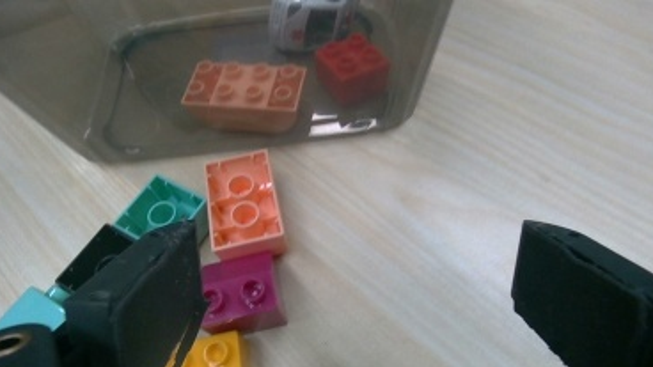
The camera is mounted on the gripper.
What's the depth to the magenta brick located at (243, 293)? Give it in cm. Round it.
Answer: 15 centimeters
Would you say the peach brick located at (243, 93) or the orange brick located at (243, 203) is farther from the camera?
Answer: the peach brick
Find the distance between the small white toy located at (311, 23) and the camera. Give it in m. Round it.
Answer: 0.22 meters
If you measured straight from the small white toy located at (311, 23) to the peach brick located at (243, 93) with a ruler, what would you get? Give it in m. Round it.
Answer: 0.06 meters
